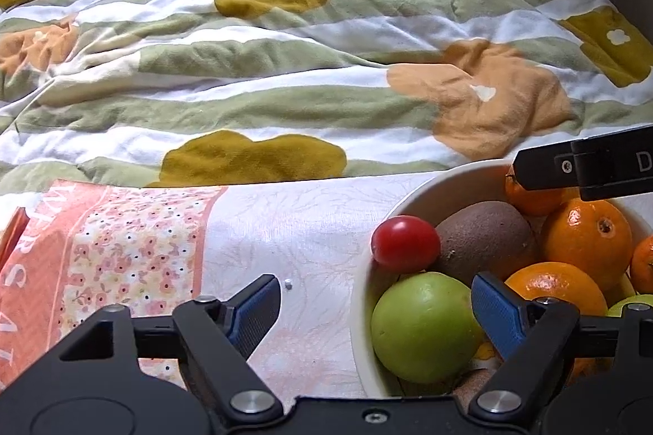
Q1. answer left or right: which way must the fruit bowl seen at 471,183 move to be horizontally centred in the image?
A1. left

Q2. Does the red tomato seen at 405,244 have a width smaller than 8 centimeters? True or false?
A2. true

